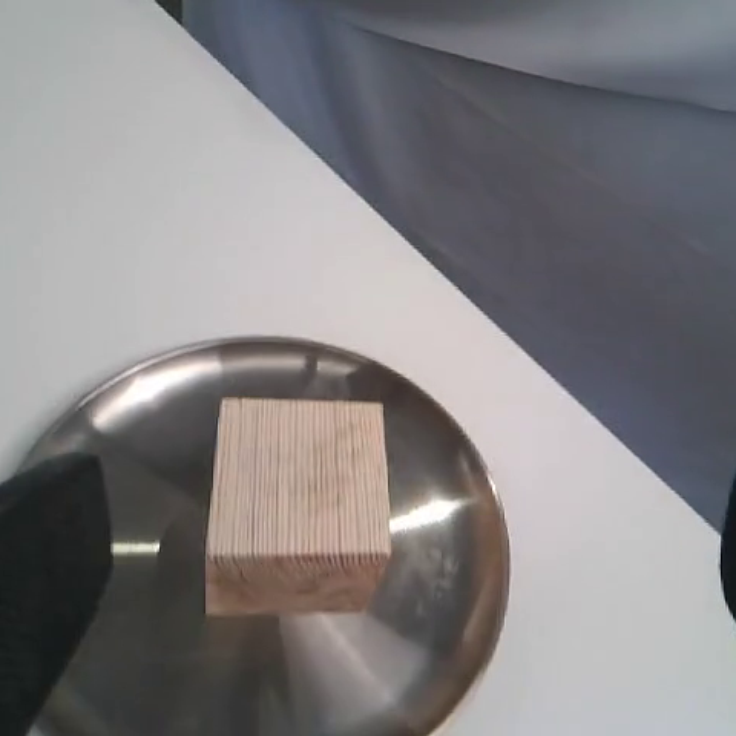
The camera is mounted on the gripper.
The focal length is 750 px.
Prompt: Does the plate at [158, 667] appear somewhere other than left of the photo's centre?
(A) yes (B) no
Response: B

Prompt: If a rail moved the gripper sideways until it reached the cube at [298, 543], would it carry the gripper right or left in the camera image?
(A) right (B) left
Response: B

